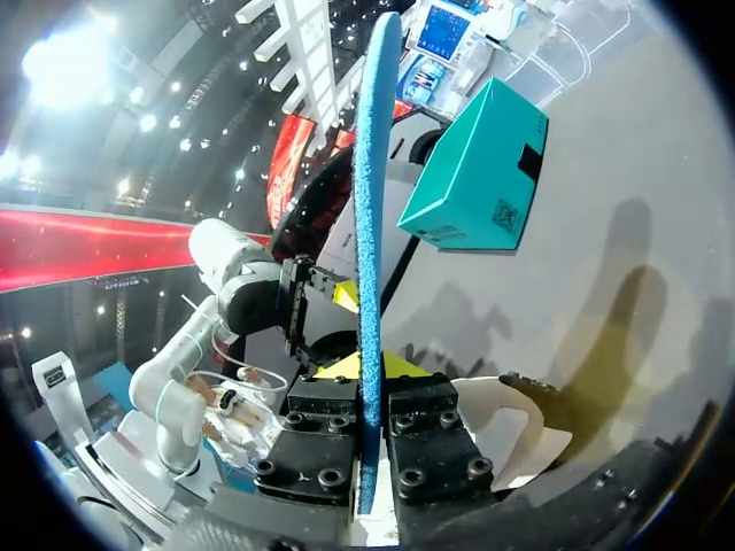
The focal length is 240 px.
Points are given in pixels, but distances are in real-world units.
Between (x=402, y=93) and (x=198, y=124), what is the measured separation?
5.980m

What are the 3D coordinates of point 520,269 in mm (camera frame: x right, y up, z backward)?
(214, -6, -300)

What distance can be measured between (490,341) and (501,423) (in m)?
0.193

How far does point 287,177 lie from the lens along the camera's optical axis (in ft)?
19.924

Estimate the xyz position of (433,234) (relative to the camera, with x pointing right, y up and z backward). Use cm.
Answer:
(14.3, 6.9, -53.6)

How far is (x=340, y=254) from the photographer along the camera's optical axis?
2.606 meters

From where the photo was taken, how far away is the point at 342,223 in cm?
259.0

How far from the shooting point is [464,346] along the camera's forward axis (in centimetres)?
35.2

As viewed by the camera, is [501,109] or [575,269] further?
[501,109]

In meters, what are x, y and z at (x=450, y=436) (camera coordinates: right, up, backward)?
(0.026, -0.055, -0.060)

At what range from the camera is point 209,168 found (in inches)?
190.65

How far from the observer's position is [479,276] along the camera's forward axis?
0.407m

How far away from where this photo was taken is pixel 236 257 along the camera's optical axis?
299mm

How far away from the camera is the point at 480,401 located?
0.133m

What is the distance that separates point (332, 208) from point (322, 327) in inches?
53.83

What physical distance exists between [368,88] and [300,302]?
0.855 feet

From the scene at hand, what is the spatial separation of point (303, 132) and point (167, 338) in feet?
22.807

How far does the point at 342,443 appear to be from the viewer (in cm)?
6.0

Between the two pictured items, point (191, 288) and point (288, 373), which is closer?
point (288, 373)

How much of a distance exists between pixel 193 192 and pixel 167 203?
0.795 meters

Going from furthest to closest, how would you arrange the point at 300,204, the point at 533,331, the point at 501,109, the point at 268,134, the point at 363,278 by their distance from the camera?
the point at 268,134 > the point at 300,204 > the point at 501,109 > the point at 533,331 > the point at 363,278

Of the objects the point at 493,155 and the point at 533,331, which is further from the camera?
the point at 493,155

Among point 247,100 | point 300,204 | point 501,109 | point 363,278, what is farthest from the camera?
point 247,100
